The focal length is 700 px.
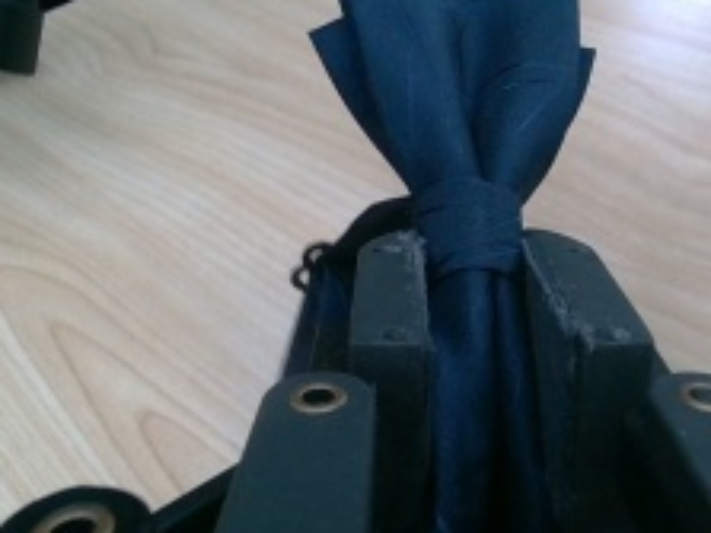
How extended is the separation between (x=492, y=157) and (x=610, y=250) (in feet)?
0.427

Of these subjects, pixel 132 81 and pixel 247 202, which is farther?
pixel 132 81

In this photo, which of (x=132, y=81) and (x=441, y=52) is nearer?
(x=441, y=52)

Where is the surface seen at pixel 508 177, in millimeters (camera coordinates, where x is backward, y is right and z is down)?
(-96, 22, -13)

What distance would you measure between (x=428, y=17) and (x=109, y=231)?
0.587 feet

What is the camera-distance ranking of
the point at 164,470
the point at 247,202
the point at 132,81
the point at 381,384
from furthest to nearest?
the point at 132,81 → the point at 247,202 → the point at 164,470 → the point at 381,384

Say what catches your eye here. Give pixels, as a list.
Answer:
- navy bow tie (454, 65)

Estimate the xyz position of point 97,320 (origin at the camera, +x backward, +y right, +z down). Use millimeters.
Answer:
(-219, -78, 16)

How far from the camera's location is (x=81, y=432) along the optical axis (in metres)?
0.191

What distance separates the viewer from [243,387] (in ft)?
0.639

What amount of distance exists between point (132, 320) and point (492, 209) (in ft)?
0.507

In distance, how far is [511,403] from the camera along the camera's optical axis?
0.081 m

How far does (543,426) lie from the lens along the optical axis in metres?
0.078

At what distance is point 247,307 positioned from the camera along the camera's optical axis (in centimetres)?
21.5

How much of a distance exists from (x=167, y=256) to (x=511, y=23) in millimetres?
163

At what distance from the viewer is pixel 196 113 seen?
0.974 feet

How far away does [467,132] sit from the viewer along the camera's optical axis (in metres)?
0.097

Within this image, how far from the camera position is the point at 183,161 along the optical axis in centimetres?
27.3
